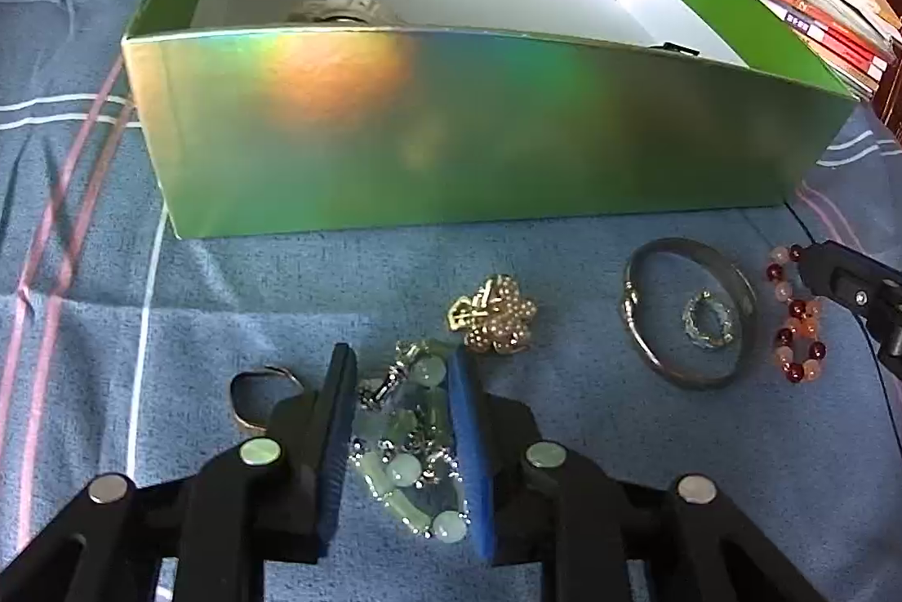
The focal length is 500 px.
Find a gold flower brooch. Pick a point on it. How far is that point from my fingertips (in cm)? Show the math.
Where the fingertips would meet: pixel (397, 363), depth ≈ 13.1 cm
Gold flower brooch: pixel (491, 324), depth ≈ 13.1 cm
Forward = object depth − fingertip depth = 13.1 − 13.1 = 0.0 cm
Right of the fingertips ≈ 2.5 cm
Down from the fingertips ≈ -1.0 cm
Straight-line distance = √(forward² + right² + down²) = √(0.0² + 2.5² + (-1.0)²) = 2.7 cm
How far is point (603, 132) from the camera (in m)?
0.141
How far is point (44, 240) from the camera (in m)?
0.140
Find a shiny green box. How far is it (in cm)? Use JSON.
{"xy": [482, 139], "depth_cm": 13.5}
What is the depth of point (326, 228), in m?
0.155
